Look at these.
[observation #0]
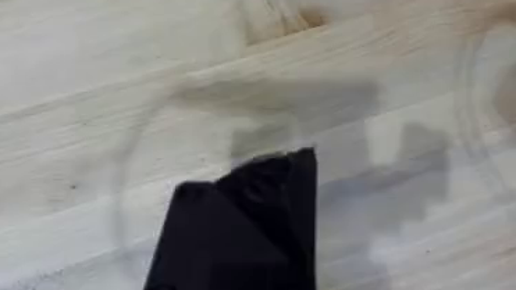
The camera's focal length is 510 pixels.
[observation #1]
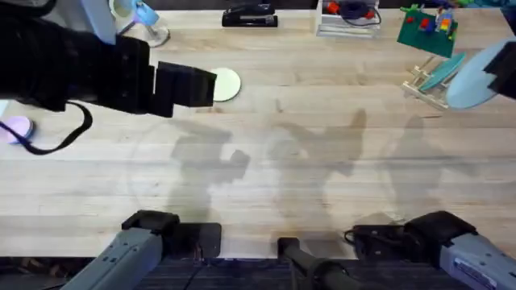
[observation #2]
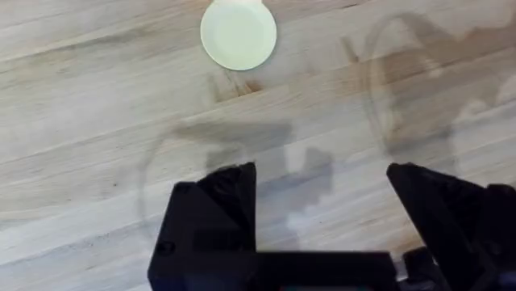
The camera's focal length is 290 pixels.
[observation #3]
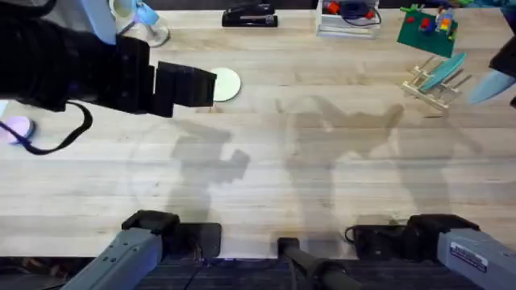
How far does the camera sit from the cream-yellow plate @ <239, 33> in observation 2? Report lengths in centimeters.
44.6 centimetres

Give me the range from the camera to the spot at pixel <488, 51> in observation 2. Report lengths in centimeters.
49.3 centimetres

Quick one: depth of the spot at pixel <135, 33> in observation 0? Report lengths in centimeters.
45.0 centimetres

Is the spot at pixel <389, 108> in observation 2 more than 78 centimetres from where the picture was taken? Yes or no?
no

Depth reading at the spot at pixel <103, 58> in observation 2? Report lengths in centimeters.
43.1 centimetres

